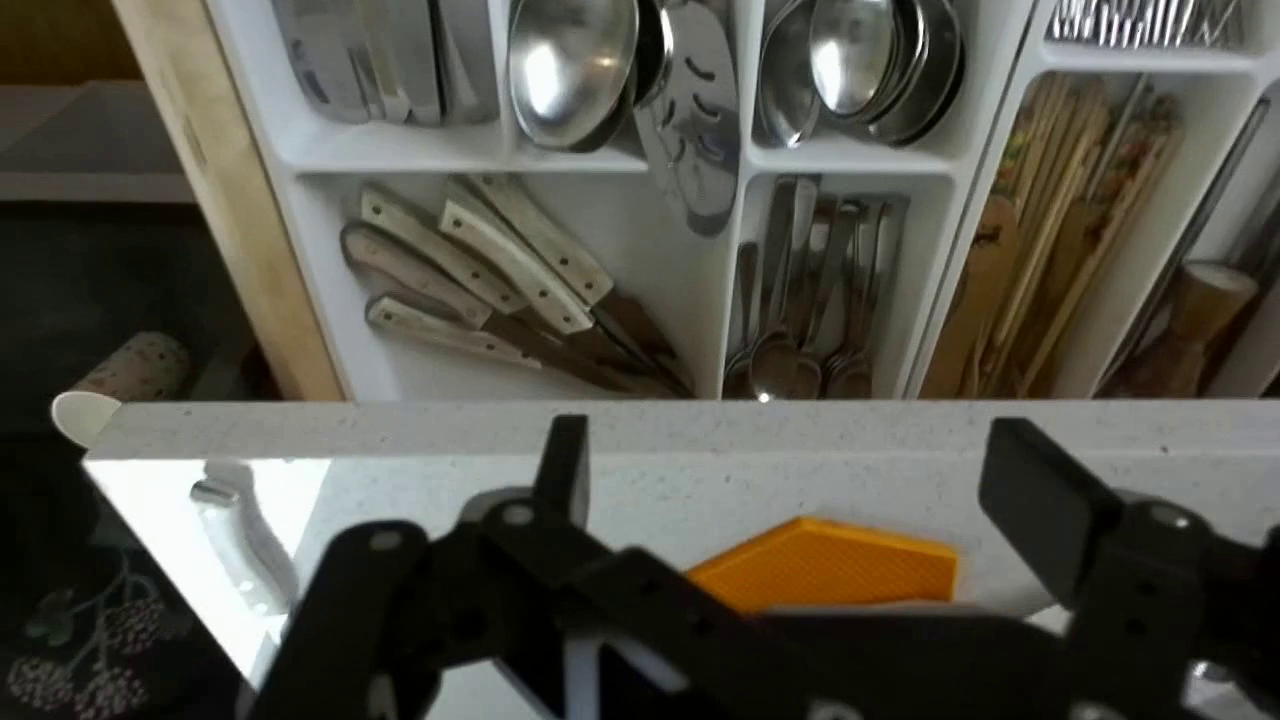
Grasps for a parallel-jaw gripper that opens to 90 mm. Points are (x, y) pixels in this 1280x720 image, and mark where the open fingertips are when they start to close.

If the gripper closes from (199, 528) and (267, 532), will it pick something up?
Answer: Yes

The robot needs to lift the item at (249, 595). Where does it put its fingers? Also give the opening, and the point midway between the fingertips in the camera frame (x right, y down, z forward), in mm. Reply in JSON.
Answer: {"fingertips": [[200, 560], [299, 566]], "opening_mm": 51, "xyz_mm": [-213, 108, 395]}

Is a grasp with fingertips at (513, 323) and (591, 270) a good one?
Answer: No

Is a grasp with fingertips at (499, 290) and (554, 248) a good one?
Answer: Yes

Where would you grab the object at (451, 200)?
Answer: [[480, 280], [543, 223]]

